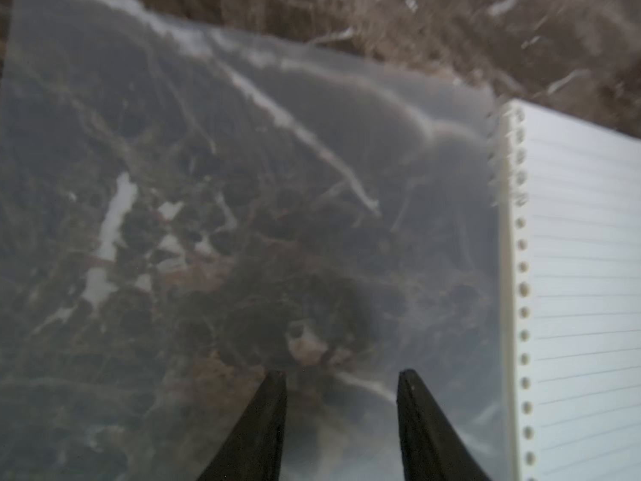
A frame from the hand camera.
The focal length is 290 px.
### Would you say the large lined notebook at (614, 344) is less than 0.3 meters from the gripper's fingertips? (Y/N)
Y

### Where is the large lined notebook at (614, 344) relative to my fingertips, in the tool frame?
right: 0.150 meters / down: 0.037 meters / forward: 0.049 meters

